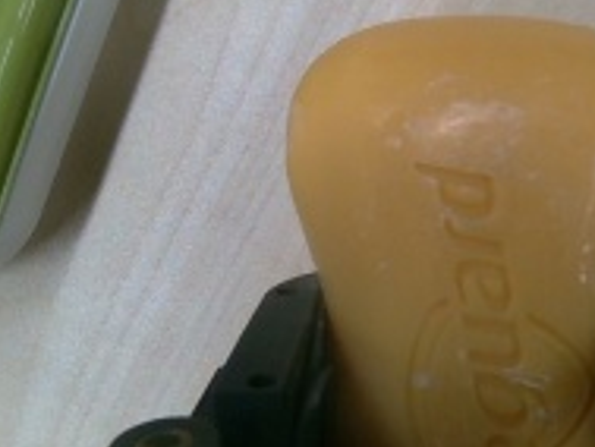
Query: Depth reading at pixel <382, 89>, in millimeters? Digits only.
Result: 74
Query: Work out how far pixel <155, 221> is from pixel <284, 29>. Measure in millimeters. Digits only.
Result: 53
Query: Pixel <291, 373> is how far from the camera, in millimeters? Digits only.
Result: 74
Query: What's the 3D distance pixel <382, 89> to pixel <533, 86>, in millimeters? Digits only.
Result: 16
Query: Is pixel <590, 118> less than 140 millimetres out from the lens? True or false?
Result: true
